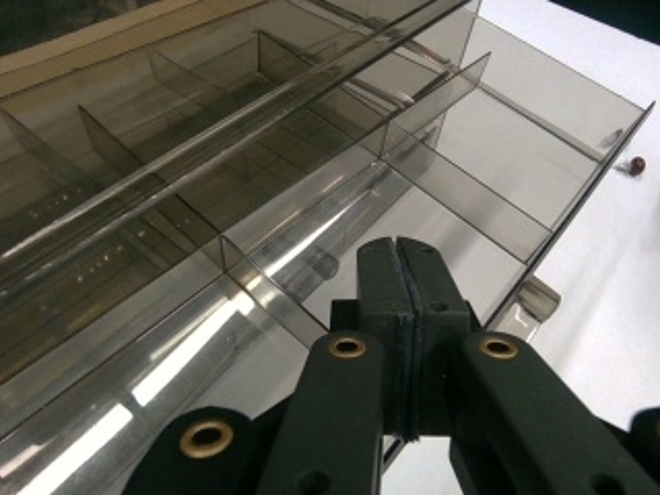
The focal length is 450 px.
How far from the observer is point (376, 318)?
8.0cm

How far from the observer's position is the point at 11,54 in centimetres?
18.9

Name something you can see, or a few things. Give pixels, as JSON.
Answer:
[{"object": "smoky clear organizer box", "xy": [258, 174]}]

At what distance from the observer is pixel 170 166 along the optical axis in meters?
0.110

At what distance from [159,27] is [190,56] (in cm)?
1.9

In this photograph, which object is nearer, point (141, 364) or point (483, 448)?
point (483, 448)

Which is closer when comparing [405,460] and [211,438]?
[211,438]

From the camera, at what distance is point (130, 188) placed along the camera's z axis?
103mm

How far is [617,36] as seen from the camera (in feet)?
1.301

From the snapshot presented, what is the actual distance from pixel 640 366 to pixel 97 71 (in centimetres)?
29.0

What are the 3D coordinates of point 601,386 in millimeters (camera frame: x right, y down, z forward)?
(122, 63, 194)

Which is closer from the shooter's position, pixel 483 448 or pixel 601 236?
pixel 483 448

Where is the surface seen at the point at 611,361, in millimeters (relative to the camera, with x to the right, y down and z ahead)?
(132, 54, 201)

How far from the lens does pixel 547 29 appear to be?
1.293 feet

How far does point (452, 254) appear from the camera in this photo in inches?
9.21

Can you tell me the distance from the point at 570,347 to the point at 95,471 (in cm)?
20.2

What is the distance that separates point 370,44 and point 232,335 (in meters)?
0.126

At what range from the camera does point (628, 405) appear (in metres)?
0.189
